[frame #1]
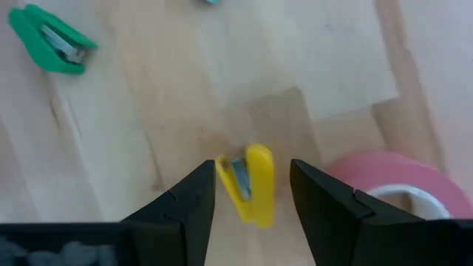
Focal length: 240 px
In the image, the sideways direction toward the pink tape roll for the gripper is right.
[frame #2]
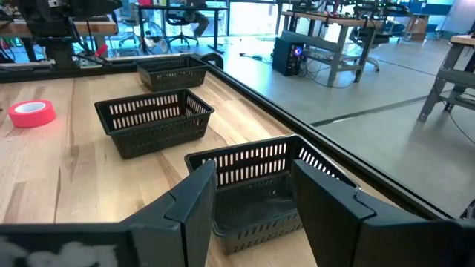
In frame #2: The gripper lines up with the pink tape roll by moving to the left.
